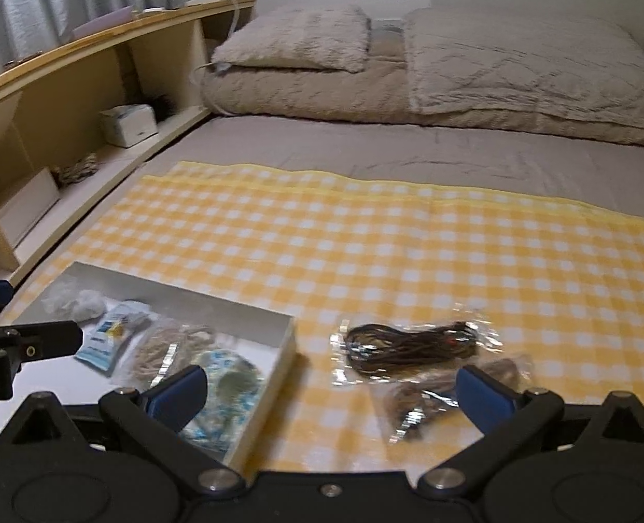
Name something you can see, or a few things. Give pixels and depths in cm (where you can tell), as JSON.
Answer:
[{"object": "beige cord bag", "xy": [166, 349]}, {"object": "brown cord bag", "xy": [425, 402]}, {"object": "blue patterned bag", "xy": [228, 392], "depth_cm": 28.6}, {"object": "yellow checked cloth", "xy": [430, 244], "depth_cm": 48.0}, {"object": "shallow white box", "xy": [282, 349], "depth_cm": 31.8}, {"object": "small blue-white packet", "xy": [105, 340], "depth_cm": 36.1}]

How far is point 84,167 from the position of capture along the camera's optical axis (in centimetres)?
69.5

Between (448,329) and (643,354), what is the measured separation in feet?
0.74

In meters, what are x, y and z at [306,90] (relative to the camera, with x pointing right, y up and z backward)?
(-0.038, 0.401, -0.843)

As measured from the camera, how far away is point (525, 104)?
0.71 m

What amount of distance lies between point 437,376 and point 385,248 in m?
0.20

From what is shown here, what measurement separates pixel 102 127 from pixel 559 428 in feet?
3.52

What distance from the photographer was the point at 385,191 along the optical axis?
0.59 meters

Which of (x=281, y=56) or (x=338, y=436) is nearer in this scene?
(x=338, y=436)

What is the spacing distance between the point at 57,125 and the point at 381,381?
900mm

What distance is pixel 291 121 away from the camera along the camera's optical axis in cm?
87.1

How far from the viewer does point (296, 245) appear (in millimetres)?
512

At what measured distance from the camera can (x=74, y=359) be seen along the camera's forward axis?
362 millimetres

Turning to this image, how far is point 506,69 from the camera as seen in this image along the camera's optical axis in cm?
71.3

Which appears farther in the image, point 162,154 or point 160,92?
point 160,92

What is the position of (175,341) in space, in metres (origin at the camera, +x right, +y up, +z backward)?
(-0.140, -0.075, -0.342)

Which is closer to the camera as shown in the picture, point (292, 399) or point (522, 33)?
point (292, 399)

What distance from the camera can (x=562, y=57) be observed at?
69.2cm
